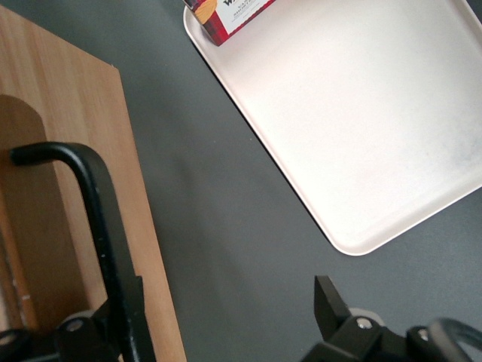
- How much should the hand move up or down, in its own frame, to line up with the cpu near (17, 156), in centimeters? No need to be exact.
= no cpu in this image
- The gripper needs to line up with the handle near (97, 210); what side-to-side move does that take, in centimeters? No need to be exact.
= 5 left
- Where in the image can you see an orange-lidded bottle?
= not visible
